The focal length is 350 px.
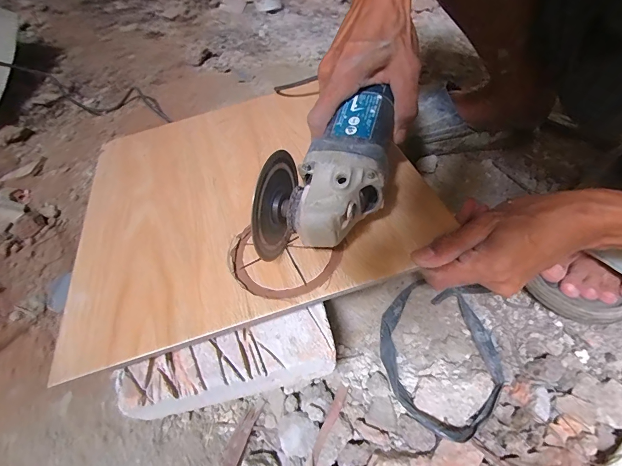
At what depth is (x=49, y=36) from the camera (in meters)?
0.984

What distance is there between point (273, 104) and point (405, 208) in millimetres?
294

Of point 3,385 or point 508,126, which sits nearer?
point 3,385

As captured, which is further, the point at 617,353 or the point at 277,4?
the point at 277,4

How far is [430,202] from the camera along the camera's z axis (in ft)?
1.220

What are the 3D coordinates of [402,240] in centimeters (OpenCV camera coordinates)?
(8.9, 0.8, 34.3)

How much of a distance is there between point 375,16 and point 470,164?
0.970 feet

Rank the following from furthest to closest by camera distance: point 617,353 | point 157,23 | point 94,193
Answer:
point 157,23 → point 94,193 → point 617,353

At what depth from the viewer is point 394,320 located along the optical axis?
40.0 centimetres

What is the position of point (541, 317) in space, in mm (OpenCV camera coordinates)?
(259, 96, 396)

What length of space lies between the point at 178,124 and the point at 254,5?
2.161ft

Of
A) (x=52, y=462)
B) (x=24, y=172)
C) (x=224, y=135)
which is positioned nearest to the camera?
(x=52, y=462)

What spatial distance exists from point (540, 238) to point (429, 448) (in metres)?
0.217

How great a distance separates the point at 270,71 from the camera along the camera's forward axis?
72.8 cm

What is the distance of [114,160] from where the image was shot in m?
0.505

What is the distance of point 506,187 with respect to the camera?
514 millimetres

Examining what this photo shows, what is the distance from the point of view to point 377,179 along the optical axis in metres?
0.293

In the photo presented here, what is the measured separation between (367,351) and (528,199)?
0.220 m

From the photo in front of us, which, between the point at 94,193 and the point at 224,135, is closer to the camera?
the point at 94,193

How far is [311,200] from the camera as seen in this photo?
0.287 meters

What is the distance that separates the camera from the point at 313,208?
11.21 inches

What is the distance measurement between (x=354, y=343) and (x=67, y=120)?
77.4 cm

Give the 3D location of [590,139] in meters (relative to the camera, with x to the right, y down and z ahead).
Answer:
(0.446, -0.149, 0.568)
